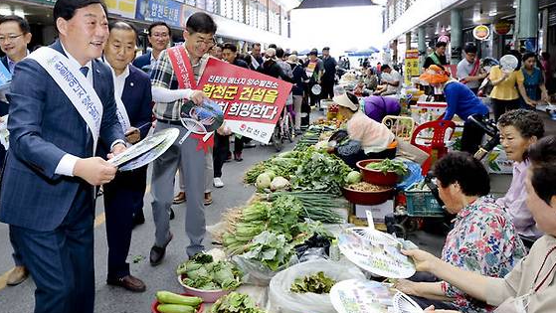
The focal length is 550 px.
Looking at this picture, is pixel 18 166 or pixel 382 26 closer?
pixel 18 166

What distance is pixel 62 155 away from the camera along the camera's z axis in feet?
7.91

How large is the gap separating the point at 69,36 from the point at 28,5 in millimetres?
9579

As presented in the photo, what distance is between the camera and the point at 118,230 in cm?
409

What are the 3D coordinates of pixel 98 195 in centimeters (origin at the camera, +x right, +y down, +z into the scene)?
(-239, 52, 730)

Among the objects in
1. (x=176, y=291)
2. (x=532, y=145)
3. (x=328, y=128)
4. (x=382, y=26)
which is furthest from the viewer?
(x=382, y=26)

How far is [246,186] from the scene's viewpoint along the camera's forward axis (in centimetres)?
733

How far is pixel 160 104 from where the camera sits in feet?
14.7

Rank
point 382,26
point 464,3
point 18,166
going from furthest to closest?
1. point 382,26
2. point 464,3
3. point 18,166

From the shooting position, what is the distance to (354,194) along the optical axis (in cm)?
534

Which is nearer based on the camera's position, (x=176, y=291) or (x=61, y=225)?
(x=61, y=225)

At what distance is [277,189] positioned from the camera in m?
5.62

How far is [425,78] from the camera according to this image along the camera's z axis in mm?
8918

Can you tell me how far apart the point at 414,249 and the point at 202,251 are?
6.21ft

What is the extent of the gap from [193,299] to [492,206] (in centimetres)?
172

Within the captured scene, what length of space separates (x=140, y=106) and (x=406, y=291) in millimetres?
2392

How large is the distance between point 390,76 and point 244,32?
21.5 meters

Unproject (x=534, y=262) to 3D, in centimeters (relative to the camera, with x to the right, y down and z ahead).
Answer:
(105, 44, 227)

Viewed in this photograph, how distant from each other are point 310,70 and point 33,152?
1266 centimetres

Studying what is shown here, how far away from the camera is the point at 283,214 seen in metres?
4.30

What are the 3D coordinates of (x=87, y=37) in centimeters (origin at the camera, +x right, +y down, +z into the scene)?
(-92, -58, 263)

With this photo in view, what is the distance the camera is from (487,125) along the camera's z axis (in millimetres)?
6797

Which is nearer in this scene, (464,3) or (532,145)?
(532,145)
